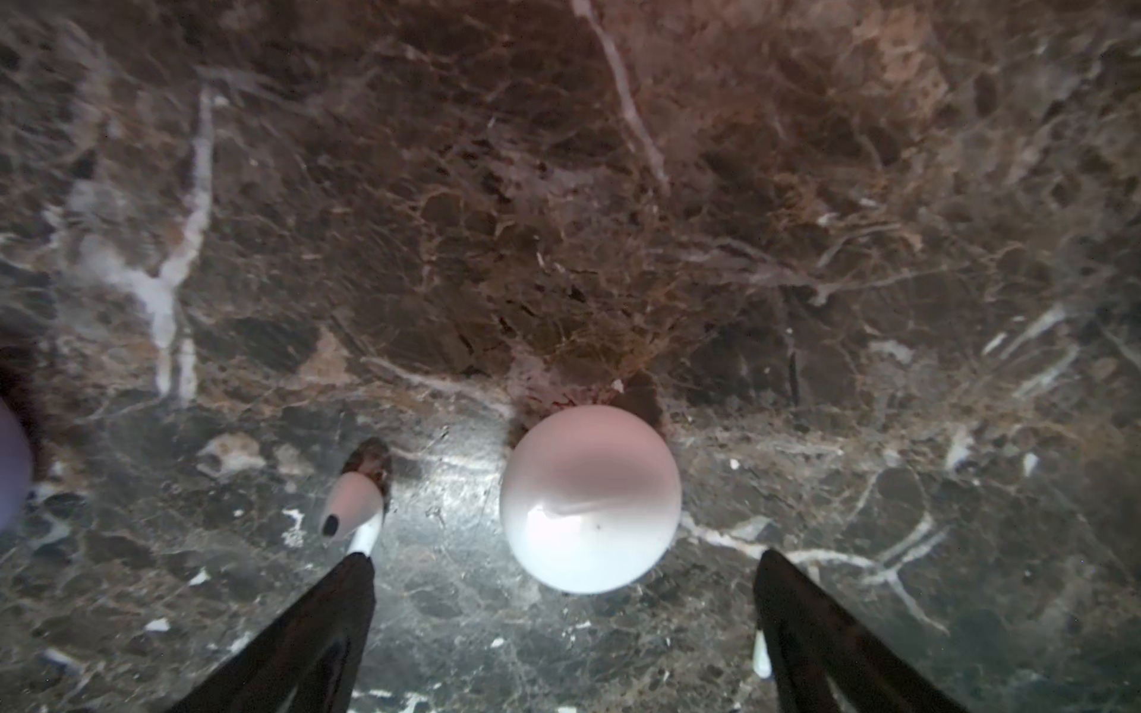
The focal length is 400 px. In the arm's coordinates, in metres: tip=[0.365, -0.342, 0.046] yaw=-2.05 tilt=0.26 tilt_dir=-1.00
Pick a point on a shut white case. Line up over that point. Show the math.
Shut white case: pixel (589, 498)
Where the gripper would land: (549, 540)
Offset right in the picture ≈ 0.010 m
Offset up in the picture ≈ 0.012 m
Picture right, in the arm's axes = (cos(yaw), sin(yaw)) = (cos(-2.05), sin(-2.05)) = (-0.461, -0.887)
Picture up, in the arm's axes = (-sin(yaw), cos(yaw)) = (0.887, -0.461)
Move = offset right × picture right + offset up × picture up = 0.010 × (-0.461, -0.887) + 0.012 × (0.887, -0.461) = (0.006, -0.014) m
New position = tip + move = (0.365, -0.342) + (0.006, -0.014) = (0.371, -0.356) m
Length of the move = √(0.006² + (-0.014)²) = 0.015 m
Lined up already (within 0.02 m)? 0.015 < 0.02, so yes
